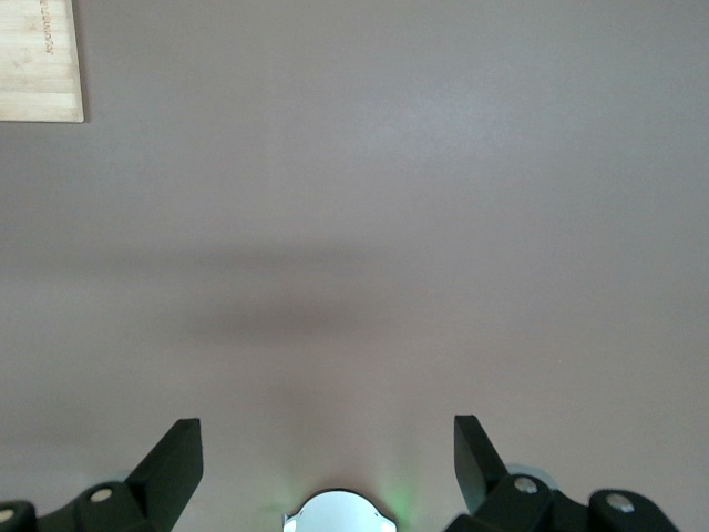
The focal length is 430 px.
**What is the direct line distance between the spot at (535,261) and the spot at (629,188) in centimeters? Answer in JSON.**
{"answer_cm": 15.8}

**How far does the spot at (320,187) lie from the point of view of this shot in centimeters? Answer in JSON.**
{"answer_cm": 60.6}

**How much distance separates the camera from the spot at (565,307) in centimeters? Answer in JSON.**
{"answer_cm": 62.5}

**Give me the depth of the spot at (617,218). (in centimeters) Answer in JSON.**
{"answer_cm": 59.5}

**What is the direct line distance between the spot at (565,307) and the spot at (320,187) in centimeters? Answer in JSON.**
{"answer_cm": 39.6}

